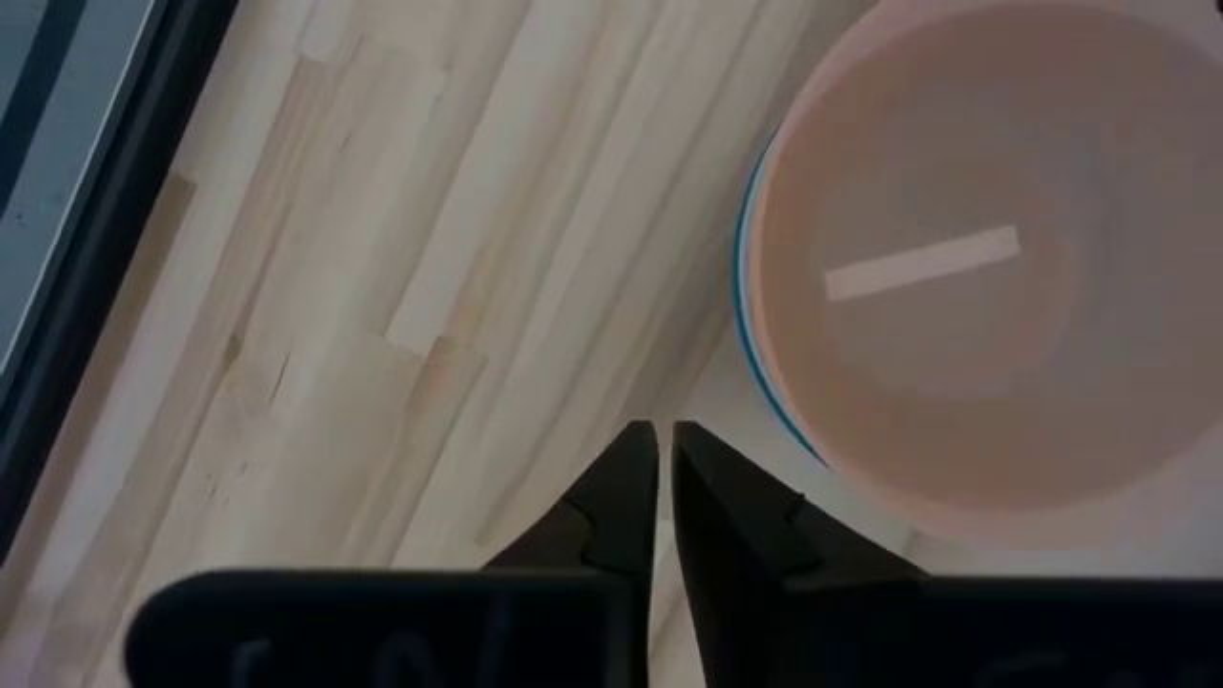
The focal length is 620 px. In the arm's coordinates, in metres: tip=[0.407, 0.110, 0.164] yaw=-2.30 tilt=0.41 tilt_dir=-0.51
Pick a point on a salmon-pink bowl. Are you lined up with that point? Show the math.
Salmon-pink bowl: pixel (979, 232)
Where the gripper would land: (674, 411)
Error right in the picture: about 0.122 m
Error up in the picture: about 0.072 m
Picture right, in the arm's axes = (cos(yaw), sin(yaw)) = (cos(-2.30), sin(-2.30)) = (-0.666, -0.746)
Picture up, in the arm's axes = (-sin(yaw), cos(yaw)) = (0.746, -0.666)
Move = error right * picture right + error up * picture up = 0.122 * (-0.666, -0.746) + 0.072 * (0.746, -0.666) = (-0.028, -0.139) m
New position = tip + move = (0.407, 0.110) + (-0.028, -0.139) = (0.379, -0.029) m
Distance to move = sqrt((-0.028)^2 + (-0.139)^2) = 0.142 m
Lined up (within 0.02 m)? 0.142 >= 0.02, so no
